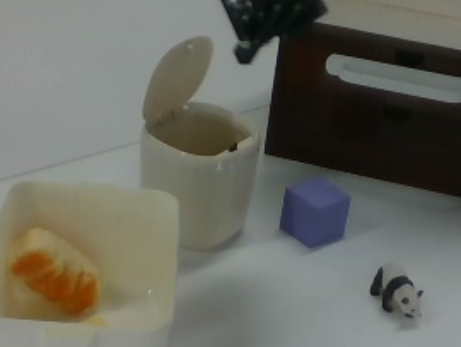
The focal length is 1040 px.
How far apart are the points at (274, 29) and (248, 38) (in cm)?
2.9
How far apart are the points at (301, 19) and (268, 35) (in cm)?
3.8
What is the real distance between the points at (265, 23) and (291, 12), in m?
0.028
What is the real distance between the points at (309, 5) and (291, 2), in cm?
3.7
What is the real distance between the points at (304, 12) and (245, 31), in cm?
7.2
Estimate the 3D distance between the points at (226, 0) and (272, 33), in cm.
7.8
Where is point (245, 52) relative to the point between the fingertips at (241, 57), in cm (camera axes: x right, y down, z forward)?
0.3, -0.3, -1.8
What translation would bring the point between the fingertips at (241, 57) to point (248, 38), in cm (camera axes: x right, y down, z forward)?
0.6, -1.4, -3.9
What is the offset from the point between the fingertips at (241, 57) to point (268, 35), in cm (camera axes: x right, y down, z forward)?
2.8, -1.7, -4.1
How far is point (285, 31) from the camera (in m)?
1.107
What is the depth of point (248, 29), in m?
1.089
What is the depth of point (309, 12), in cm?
109.9
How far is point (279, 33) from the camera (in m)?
1.112
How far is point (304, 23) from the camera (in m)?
1.105
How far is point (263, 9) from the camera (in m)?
1.059
